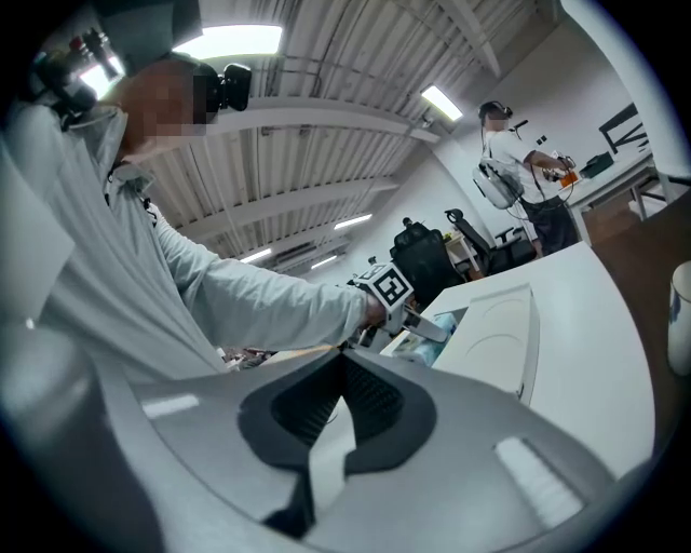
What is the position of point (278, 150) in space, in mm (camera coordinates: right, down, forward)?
(-995, -1793, 1952)

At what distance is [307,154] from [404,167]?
290.3 cm

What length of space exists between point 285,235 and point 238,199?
68.20 inches

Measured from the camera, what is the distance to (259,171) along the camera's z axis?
209.2 centimetres

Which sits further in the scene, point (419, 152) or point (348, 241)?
point (348, 241)

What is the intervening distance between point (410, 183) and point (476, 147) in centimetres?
187.0

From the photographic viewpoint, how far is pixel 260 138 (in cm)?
163.0

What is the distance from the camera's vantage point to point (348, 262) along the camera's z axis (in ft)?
17.639

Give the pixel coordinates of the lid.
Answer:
(497, 335)

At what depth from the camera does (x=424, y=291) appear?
1538 millimetres

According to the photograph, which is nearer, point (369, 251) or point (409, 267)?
point (409, 267)

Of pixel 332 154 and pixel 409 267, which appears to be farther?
pixel 332 154

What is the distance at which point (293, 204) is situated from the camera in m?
2.828

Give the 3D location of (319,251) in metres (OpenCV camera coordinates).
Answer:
(-0.769, -0.629, 4.563)

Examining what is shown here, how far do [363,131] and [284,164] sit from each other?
1.518 meters

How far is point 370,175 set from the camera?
373.7cm

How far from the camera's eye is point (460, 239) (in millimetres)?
2862

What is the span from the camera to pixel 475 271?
2804 mm
